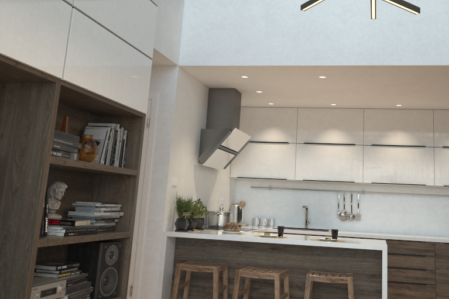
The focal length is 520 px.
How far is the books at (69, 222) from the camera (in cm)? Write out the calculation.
Endpoints: (47, 221), (90, 222)
Actual size ≈ 23.8 cm
Apparent size = √((90 - 47)² + (222 - 221)²) = 43 px
Distance from the camera = focal length × actual size / apparent size = 520 × 23.8 / 43 = 287.8 cm
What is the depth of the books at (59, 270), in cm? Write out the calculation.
Endpoints: (35, 271), (78, 268)
Actual size ≈ 24.1 cm
Apparent size = √((78 - 35)² + (271 - 268)²) = 43 px
Distance from the camera = focal length × actual size / apparent size = 520 × 24.1 / 43 = 291.4 cm
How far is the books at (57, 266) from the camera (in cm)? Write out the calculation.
Endpoints: (35, 267), (79, 265)
Actual size ≈ 24.8 cm
Apparent size = √((79 - 35)² + (267 - 265)²) = 44 px
Distance from the camera = focal length × actual size / apparent size = 520 × 24.8 / 44 = 293.1 cm
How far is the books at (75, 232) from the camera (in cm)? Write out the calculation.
Endpoints: (47, 231), (97, 231)
Actual size ≈ 27.6 cm
Apparent size = 97 - 47 = 50 px
Distance from the camera = focal length × actual size / apparent size = 520 × 27.6 / 50 = 287.0 cm
